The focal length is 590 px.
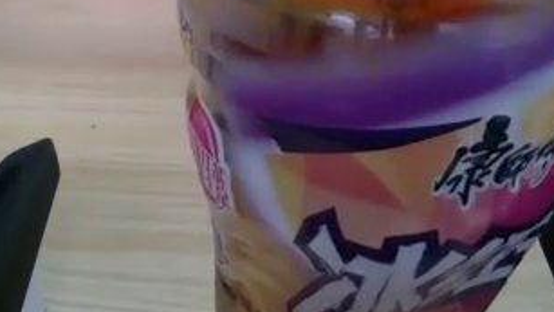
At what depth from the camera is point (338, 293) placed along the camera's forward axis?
84mm

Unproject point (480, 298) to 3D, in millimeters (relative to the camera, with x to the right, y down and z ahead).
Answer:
(32, 23, 94)

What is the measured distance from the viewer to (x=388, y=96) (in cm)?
6.2

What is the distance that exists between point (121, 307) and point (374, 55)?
7.58 inches

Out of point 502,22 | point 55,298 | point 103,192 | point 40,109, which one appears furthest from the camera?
point 40,109

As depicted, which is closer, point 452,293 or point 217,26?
point 217,26

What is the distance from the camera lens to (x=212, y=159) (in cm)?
8.1

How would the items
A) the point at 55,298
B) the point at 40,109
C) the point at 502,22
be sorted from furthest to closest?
the point at 40,109
the point at 55,298
the point at 502,22

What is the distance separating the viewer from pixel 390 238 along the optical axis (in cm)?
7.6

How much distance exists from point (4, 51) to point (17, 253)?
0.320 m

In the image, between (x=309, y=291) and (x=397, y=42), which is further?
(x=309, y=291)

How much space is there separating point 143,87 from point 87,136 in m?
0.051

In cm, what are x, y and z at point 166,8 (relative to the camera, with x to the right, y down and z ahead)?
(-8.0, -10.5, 42.3)

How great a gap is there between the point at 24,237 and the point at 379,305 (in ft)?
0.194

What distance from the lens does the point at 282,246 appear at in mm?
82

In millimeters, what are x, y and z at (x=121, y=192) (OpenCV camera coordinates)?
(-74, 17, 275)

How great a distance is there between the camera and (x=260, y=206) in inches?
3.11

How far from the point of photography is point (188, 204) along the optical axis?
27.0 cm

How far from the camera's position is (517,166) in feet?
0.237

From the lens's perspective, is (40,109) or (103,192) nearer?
(103,192)

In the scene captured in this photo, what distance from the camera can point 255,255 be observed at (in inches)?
3.43
